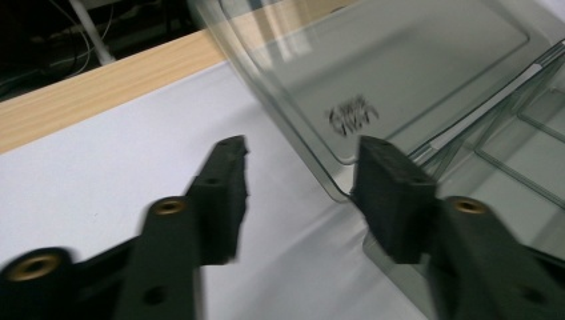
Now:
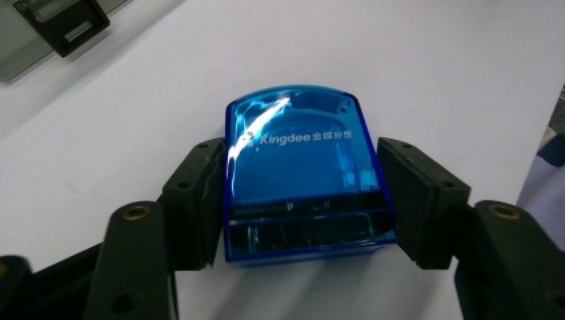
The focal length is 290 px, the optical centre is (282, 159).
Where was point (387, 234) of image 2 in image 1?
moved
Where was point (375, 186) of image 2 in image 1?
moved
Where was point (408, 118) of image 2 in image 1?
out of view
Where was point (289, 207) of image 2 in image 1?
moved
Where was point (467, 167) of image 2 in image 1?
out of view
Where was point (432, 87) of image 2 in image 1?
out of view
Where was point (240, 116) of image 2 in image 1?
out of view
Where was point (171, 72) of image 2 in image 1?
out of view
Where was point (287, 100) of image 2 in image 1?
out of view
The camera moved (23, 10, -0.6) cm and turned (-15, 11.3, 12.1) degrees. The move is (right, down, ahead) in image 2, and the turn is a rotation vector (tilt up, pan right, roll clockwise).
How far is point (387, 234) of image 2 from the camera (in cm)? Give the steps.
In image 1: it moved, so can't triangulate
Estimated depth ≈ 8.1 cm
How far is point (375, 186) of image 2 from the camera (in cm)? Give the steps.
In image 1: it moved, so can't triangulate
Estimated depth ≈ 8.4 cm
